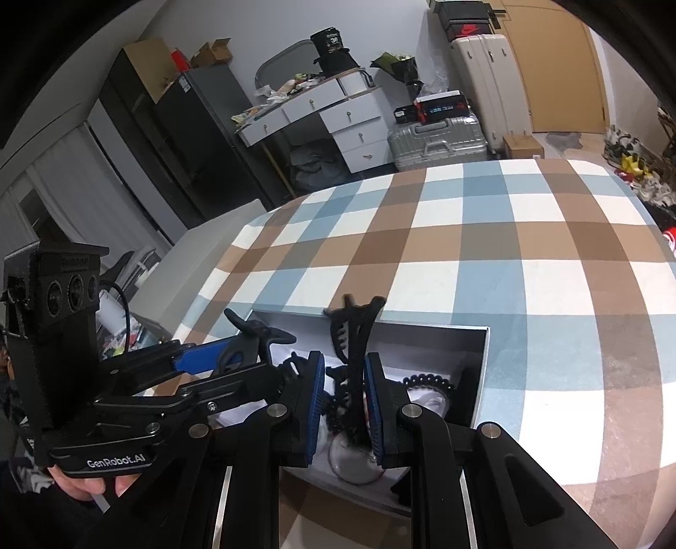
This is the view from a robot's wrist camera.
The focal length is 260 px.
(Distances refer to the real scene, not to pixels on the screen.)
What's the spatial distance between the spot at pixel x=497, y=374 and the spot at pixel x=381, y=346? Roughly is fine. 9 centimeters
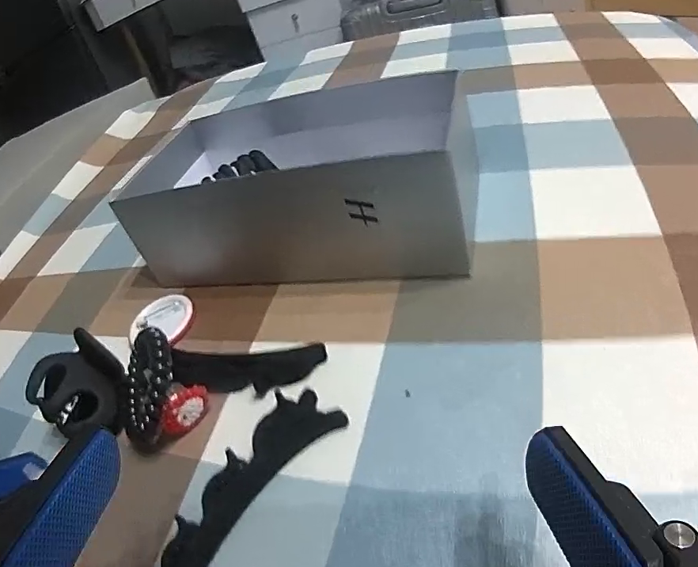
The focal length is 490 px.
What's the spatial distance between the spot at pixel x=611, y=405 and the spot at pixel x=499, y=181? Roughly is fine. 15 centimeters
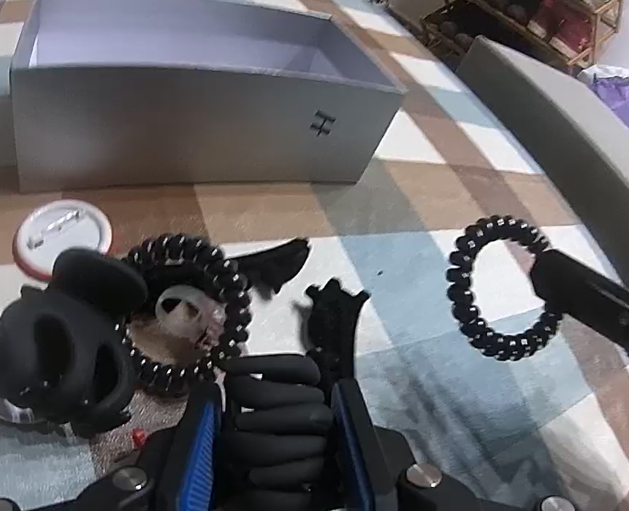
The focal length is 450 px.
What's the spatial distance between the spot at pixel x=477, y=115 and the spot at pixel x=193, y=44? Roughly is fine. 30 centimeters
